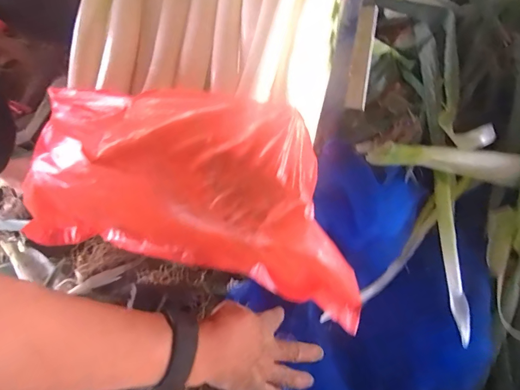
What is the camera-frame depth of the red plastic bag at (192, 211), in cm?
31.0
